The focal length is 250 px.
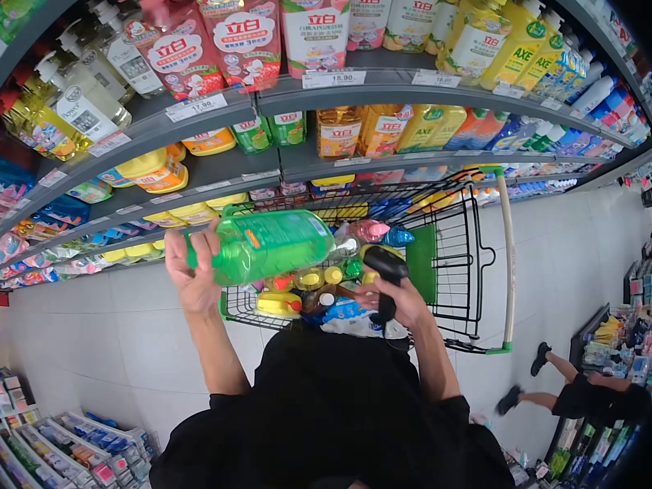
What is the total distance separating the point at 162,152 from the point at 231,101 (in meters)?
0.286

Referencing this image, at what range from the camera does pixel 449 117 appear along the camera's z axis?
50.8cm

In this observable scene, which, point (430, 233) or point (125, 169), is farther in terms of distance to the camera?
point (430, 233)

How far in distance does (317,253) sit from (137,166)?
0.483m

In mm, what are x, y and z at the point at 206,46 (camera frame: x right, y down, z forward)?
(-151, -265, 228)

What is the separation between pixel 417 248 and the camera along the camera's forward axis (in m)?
0.829

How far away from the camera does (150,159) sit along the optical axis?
455 millimetres

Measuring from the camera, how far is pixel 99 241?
0.866m

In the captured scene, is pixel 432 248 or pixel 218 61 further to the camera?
pixel 432 248

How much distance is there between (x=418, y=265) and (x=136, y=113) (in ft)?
3.041

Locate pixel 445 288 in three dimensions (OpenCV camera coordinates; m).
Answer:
(0.802, 0.294, 1.521)

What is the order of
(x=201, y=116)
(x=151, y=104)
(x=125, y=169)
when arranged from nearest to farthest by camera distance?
(x=201, y=116)
(x=151, y=104)
(x=125, y=169)

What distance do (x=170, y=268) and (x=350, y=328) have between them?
0.538 m

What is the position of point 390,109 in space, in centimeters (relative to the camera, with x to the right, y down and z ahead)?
(15.3, -30.4, 50.0)

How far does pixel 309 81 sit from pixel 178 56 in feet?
0.653

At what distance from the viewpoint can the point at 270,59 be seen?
27.8 centimetres

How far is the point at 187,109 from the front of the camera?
30.4 cm

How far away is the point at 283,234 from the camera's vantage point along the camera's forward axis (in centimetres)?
35.4

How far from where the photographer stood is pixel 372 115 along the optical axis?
0.495 meters

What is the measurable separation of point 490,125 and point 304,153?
57.9 centimetres

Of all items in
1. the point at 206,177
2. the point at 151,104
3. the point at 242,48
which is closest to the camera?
the point at 242,48

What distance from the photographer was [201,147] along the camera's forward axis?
0.598 metres

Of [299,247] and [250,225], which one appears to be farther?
[299,247]
